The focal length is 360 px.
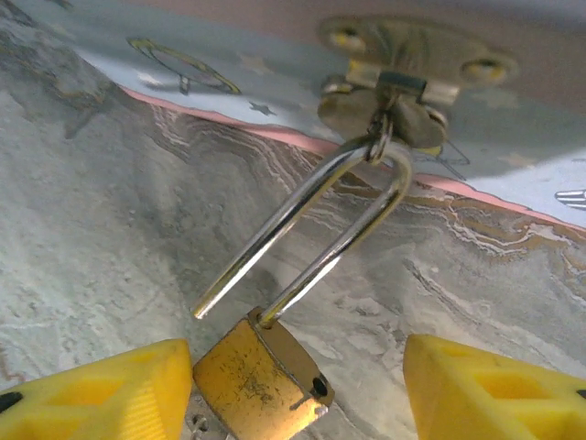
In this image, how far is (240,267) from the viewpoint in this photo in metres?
0.073

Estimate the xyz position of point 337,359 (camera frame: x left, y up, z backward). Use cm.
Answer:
(-1.2, -4.0, -10.1)

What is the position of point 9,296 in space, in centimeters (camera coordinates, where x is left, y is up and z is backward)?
(9.0, -2.4, -11.2)

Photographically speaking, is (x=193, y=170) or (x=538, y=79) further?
(x=193, y=170)

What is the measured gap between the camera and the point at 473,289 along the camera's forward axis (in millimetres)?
100

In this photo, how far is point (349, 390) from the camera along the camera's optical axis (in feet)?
0.330

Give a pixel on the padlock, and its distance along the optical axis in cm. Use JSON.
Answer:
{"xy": [261, 379], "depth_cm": 8.6}

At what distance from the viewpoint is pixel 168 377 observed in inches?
3.14

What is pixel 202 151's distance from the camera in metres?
0.110

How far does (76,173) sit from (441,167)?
10.7cm

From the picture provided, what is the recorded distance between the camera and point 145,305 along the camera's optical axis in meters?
0.108

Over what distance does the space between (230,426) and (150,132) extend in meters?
0.087

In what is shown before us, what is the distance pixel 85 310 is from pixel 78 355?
14 mm

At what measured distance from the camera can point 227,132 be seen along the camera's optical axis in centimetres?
10.9

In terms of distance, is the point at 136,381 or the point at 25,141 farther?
the point at 25,141

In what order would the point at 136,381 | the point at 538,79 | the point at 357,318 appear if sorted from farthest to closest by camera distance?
1. the point at 357,318
2. the point at 136,381
3. the point at 538,79

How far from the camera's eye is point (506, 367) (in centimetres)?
7.2

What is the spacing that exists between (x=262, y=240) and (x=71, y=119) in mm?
87
